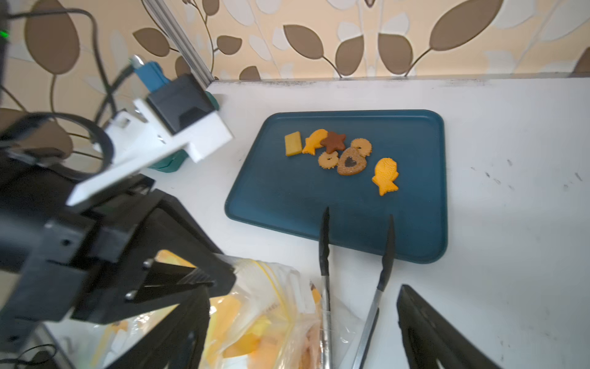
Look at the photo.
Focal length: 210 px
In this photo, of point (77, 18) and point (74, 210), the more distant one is point (77, 18).
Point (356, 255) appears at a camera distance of 306 millimetres.
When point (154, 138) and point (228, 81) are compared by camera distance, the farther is point (228, 81).
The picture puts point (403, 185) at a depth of 336 millimetres.
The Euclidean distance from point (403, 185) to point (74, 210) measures 369 millimetres.
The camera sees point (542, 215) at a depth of 266 millimetres.
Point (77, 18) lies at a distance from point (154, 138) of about 648 millimetres.
